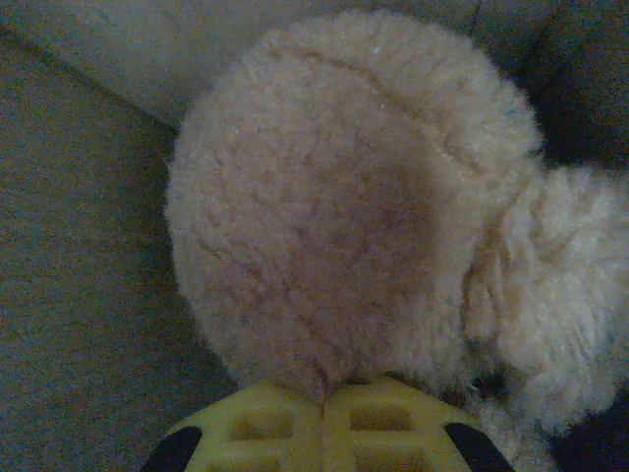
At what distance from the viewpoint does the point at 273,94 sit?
0.283 feet

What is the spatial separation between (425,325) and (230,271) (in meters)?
0.04

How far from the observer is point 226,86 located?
91mm

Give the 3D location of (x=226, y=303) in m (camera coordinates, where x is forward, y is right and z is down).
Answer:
(0.087, -0.021, 0.015)

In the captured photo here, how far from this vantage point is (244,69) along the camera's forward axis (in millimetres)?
90

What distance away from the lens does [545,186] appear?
0.08 m

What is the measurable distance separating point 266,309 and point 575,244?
6.4cm

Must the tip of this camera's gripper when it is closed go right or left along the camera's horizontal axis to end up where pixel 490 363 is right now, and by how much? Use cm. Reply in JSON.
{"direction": "right", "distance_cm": 3.6}

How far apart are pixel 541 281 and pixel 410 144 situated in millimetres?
38

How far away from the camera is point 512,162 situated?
0.08 meters

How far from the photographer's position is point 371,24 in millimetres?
86

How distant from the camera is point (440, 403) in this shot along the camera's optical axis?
7.0cm

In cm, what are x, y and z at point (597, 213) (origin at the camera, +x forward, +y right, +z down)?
(7.4, 5.5, -0.4)

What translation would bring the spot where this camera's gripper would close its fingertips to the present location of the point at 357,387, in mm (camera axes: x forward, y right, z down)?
(-17, 7, -5)

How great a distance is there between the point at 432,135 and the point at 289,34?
0.04 m

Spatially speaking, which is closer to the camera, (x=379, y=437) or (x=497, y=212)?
(x=379, y=437)

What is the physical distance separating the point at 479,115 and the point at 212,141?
60mm

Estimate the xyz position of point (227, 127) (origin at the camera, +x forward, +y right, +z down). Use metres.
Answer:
(0.089, -0.021, -0.025)

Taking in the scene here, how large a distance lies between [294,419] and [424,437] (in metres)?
0.02

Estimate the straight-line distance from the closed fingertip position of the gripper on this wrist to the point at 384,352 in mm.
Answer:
21

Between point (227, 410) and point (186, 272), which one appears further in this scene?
point (186, 272)

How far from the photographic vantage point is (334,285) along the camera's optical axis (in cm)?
8.0

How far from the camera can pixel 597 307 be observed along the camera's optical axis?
7.4 cm
